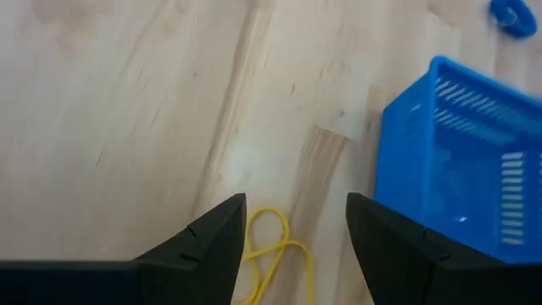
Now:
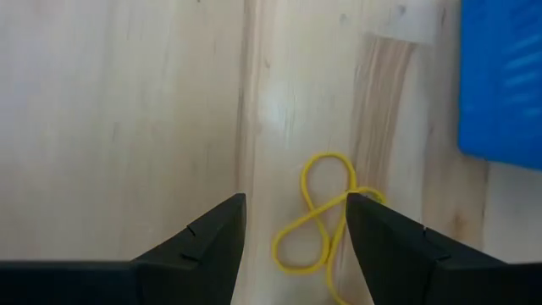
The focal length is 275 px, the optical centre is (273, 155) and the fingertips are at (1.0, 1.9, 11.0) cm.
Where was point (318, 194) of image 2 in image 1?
[257, 240]
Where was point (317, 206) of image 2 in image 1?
[255, 250]
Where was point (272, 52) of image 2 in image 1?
[241, 122]
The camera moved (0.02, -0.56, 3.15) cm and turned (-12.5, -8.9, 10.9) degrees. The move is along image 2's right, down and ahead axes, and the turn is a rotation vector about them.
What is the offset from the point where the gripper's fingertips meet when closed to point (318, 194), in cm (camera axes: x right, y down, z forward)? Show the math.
Same point in image 1: (257, 240)
Lens distortion: small, but the shift is too small to rely on once the turn is undone
Depth ≈ 12.5 cm
Right of the camera = (x - centre x) × depth / focal length = (318 - 273) × 12.5 / 275 = 2.0 cm
Down from the camera = (y - centre y) × depth / focal length = (194 - 155) × 12.5 / 275 = 1.8 cm
From the fingertips = (right, down, depth) - fingertips = (2.0, 1.8, 12.5) - (1.0, 1.9, 11.0) = (1.0, -0.1, 1.5) cm
Would the fingertips close on that exact spot? no
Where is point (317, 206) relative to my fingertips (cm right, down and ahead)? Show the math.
Same point in image 1: (255, 250)
Lens distortion: small
Corrected for the turn = (255, 250) rotated by (12.5, 8.9, -10.9) degrees = (310, 185)
Shift in y = 185 - 206 = -21 px
Pixels from centre = 185 - 155 = 30 px
Depth = (focal length × move down - pixels from centre × move ahead) / shift = (275 × (-0.56) - 30 × 3.15) / (-21) = (-154 - 94.5) / (-21) = -248.5 / (-21) = 11.8 cm
Right of the camera = (x - centre x) × depth / focal length = (317 - 273) × 11.8 / 275 = 1.9 cm
Down from the camera = (y - centre y) × depth / focal length = (206 - 155) × 11.8 / 275 = 2.2 cm
From the fingertips = (right, down, depth) - fingertips = (1.9, 2.2, 11.8) - (1.0, 1.9, 11.0) = (0.9, 0.3, 0.8) cm
Would the fingertips close on that exact spot? maybe
